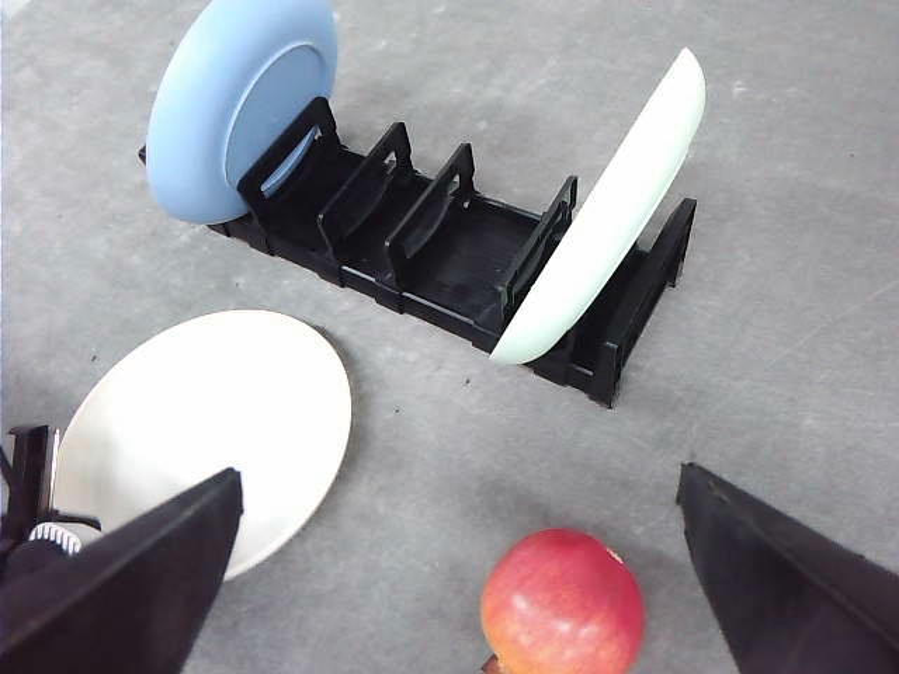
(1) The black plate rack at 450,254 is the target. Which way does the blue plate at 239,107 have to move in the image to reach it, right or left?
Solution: right
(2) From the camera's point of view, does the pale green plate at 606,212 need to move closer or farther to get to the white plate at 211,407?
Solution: farther
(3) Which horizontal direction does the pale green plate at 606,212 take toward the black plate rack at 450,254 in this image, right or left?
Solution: left
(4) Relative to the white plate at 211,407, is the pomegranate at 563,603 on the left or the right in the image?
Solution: right
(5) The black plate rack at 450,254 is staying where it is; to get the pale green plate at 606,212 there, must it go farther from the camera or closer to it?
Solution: farther
